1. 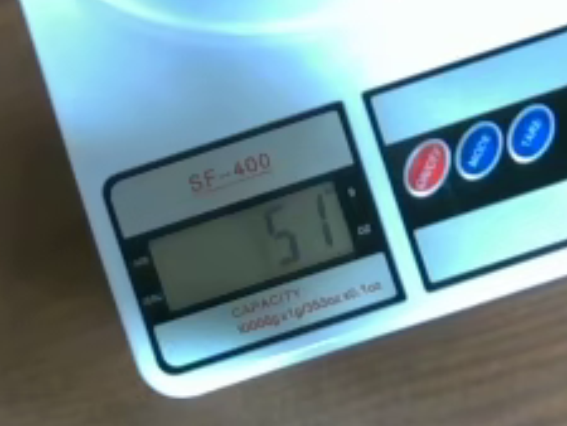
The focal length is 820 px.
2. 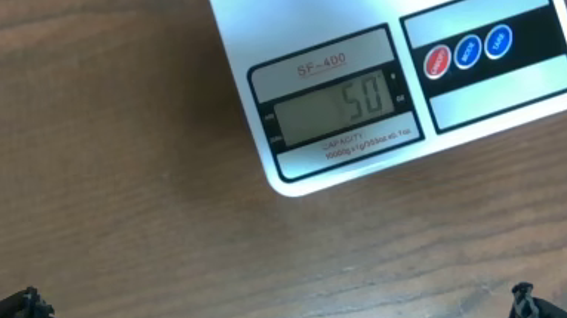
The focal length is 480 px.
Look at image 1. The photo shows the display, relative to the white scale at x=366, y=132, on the left.
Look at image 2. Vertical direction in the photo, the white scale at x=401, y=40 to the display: down.
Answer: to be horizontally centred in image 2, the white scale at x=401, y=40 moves left.
